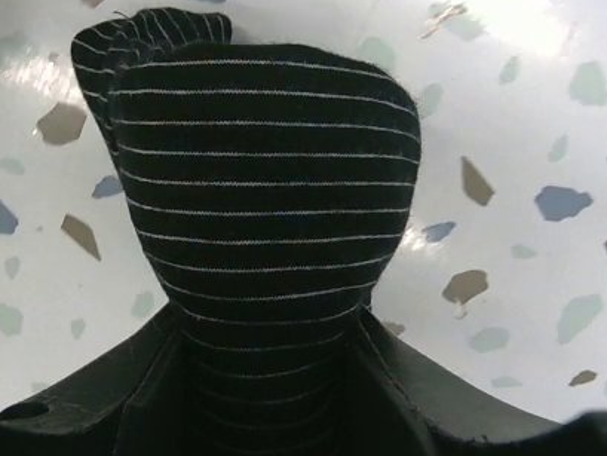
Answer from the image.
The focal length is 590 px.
Is it point <275, 20> or point <227, 236> that's closer to the camera?

Point <227, 236>.

Give the depth of point <83, 425> relative to the camera. [centimeters]

5.9 centimetres.

Is distance camera to point <585, 146> smaller than 9 centimetres?

Nope.

What's the camera depth reading for point <254, 3>? [centimeters]

16.9 centimetres.

How far does point <192, 89> lie from the point of view of this shot? [centimeters]

9.3 centimetres.

What is the distance between the camera and point <499, 302>? [centimeters]

21.1 centimetres.

